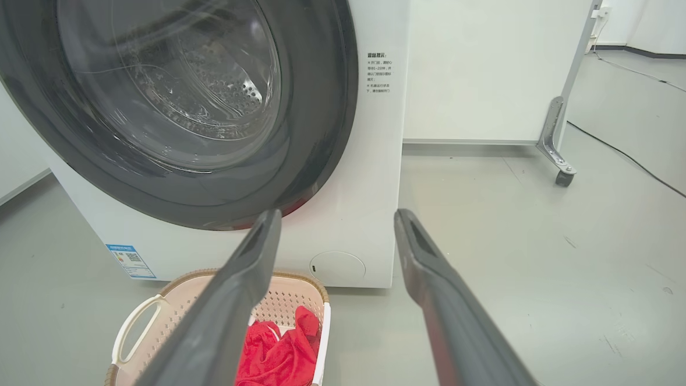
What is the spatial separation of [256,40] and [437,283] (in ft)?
1.351

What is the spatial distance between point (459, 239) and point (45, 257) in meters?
1.186

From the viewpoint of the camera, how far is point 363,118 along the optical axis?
413mm

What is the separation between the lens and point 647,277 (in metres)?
0.612

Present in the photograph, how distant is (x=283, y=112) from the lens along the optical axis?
0.412 meters

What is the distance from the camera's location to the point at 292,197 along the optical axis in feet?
1.510

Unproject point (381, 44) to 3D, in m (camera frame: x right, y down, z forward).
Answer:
(0.047, -0.180, 0.360)

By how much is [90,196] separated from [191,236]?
0.653 feet

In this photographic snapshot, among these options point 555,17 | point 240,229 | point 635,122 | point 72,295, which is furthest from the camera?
point 635,122

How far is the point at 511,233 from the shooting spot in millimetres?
769

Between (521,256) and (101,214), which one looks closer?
(101,214)

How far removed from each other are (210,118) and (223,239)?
0.233m

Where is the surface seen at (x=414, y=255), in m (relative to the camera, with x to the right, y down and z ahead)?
(0.023, 0.020, 0.090)

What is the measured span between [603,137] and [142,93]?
64.57 inches

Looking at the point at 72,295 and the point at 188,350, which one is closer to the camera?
the point at 188,350

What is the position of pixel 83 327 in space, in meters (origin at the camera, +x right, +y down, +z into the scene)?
(-0.573, 0.297, 0.608)

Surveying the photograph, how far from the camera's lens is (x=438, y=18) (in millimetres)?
867

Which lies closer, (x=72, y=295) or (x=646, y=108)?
(x=72, y=295)

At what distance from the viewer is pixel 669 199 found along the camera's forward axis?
83.5cm

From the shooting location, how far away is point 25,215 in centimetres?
100.7

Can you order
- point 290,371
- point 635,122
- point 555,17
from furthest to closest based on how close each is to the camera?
1. point 635,122
2. point 555,17
3. point 290,371

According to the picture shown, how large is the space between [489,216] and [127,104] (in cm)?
87.4

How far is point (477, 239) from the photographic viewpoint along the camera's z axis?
757 mm
